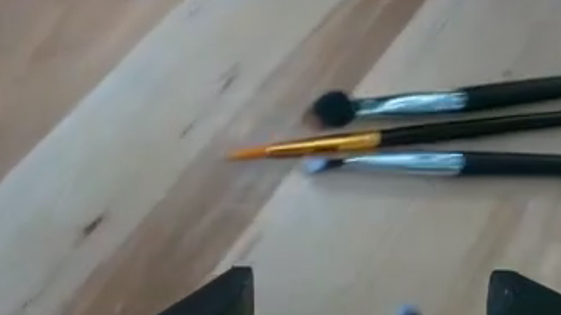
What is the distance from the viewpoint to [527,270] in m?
0.128

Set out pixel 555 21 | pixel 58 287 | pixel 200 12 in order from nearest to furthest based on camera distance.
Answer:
pixel 58 287 < pixel 200 12 < pixel 555 21

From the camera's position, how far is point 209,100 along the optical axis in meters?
0.113

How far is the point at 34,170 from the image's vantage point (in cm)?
10.0

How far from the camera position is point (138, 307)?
0.327 feet

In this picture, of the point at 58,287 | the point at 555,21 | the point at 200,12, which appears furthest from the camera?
the point at 555,21

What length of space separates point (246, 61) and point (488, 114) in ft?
0.211

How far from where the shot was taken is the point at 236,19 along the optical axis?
120mm

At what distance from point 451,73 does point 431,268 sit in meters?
0.048

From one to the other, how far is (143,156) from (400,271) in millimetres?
59

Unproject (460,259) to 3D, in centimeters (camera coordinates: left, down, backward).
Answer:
(-4.1, 2.4, -12.3)

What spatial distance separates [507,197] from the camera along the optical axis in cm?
13.1

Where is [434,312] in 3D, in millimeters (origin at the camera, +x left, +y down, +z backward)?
(-34, 34, -117)

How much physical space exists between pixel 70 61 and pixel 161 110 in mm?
19

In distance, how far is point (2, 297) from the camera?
94 mm

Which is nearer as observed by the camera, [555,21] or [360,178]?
[360,178]

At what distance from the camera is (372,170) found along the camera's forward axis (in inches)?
4.75

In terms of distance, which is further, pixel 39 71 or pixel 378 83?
pixel 378 83

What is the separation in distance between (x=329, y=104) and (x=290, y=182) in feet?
0.066

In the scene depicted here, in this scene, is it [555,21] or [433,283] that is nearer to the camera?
[433,283]

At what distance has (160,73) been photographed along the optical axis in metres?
0.112

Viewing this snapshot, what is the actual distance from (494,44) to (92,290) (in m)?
0.111

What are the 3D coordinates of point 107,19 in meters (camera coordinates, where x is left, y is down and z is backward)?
(0.033, -0.026, -0.111)
